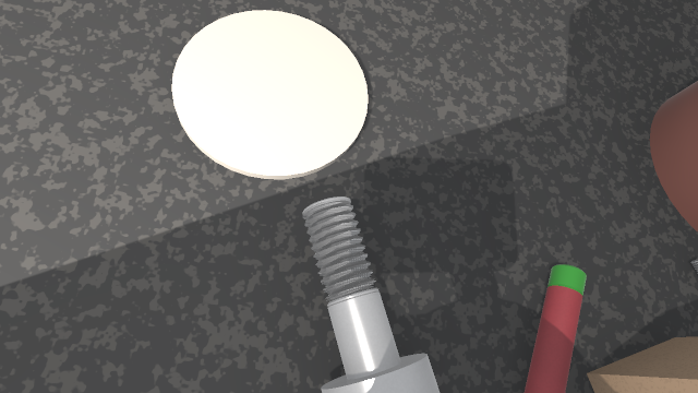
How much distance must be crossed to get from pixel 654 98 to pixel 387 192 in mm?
178

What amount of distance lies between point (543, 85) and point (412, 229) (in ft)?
0.39

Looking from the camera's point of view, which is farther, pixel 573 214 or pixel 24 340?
pixel 573 214

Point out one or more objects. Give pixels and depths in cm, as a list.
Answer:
- coaster [269, 94]: 19.2 cm
- bolt [359, 309]: 14.2 cm

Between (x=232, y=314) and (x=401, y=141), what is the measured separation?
0.353ft

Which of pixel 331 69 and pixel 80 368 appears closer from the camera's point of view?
pixel 80 368

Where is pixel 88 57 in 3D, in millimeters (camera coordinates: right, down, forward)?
(-113, -61, 185)

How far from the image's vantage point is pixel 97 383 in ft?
0.47

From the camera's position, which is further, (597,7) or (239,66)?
(597,7)

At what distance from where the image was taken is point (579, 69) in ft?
0.80

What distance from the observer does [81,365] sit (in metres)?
0.15

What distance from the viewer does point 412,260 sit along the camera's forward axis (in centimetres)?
18.3

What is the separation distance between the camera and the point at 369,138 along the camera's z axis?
199 mm

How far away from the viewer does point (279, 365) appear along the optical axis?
158mm

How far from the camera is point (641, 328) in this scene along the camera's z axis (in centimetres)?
19.3

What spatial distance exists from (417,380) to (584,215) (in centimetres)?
13.1

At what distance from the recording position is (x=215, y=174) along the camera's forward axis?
17.8cm

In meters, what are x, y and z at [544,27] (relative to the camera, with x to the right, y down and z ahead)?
(0.115, -0.099, 0.248)
